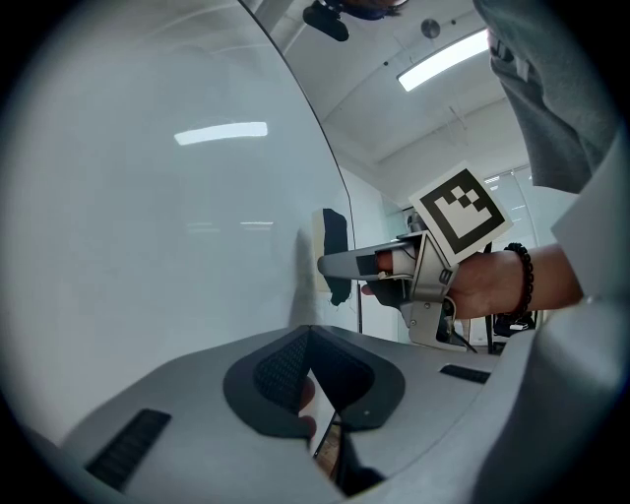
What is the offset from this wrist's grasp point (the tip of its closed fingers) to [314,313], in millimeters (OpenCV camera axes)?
(-9, 46, 115)

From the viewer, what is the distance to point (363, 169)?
2107 millimetres

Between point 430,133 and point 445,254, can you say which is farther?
point 430,133

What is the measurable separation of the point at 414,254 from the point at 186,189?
18.2 centimetres

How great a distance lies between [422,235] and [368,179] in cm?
231.7

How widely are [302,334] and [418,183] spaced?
307.3cm

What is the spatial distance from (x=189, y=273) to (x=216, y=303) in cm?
2.6

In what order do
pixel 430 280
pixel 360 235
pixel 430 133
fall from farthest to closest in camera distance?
pixel 430 133 > pixel 360 235 > pixel 430 280

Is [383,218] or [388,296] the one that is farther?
[383,218]

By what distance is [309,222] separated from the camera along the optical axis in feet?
0.81

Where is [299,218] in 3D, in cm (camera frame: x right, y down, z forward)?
(-2.3, -4.9, 21.4)

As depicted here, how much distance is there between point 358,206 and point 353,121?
1.43 m

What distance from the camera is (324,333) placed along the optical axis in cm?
9.1

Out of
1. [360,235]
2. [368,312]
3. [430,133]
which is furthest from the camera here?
[430,133]

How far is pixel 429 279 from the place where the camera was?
0.342ft

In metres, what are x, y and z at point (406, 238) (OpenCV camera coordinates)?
(0.085, -0.012, 0.125)

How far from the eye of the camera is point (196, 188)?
0.244ft

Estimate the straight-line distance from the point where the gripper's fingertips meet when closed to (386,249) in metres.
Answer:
0.09

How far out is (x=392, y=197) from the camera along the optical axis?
8.296 feet

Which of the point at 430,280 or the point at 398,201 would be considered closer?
the point at 430,280

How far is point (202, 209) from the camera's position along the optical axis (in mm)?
79

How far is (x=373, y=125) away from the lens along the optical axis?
1.77 metres

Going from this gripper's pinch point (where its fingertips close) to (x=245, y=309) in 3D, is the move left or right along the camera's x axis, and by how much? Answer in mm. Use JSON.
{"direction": "left", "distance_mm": 61}

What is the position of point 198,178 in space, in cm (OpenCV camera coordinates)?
(-7.5, -4.7, 7.5)

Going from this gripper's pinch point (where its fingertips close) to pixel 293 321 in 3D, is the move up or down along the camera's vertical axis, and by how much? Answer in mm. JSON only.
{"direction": "down", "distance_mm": 31}

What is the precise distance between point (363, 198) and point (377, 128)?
136.5cm

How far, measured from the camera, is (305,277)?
209 millimetres
